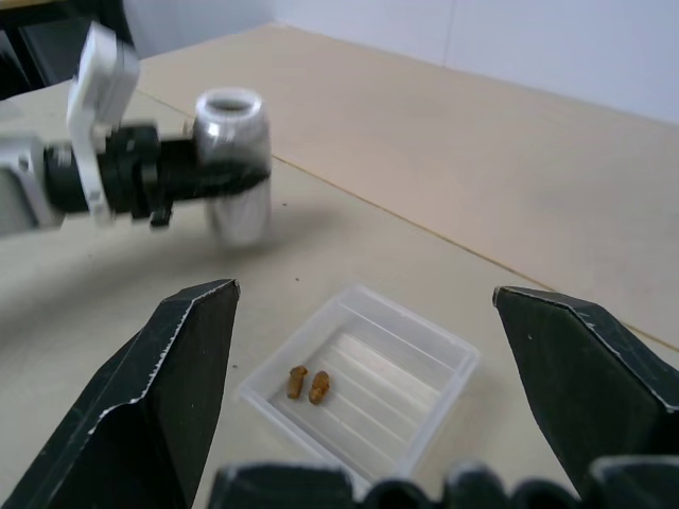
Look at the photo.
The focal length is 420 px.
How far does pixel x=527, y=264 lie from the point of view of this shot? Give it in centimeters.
35.0 cm

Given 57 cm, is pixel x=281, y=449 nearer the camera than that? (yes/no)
Yes

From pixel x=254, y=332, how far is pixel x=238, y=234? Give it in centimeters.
8.5 cm

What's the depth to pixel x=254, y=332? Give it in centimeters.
29.6 cm

